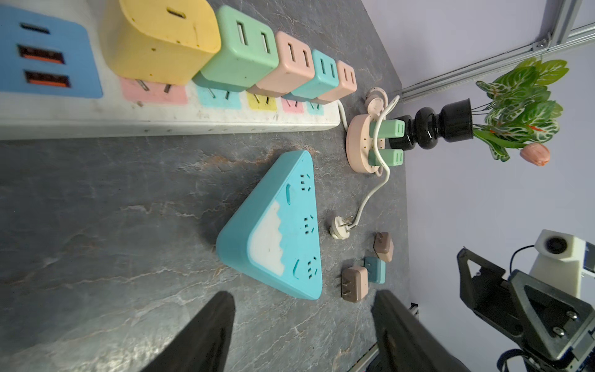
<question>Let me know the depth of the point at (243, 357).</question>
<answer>about 18.5 centimeters</answer>
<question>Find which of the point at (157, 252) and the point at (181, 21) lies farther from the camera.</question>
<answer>the point at (157, 252)</answer>
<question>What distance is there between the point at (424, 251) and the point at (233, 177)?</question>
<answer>about 71.2 centimeters</answer>
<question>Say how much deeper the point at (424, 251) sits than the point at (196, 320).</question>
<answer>about 60.8 centimeters</answer>
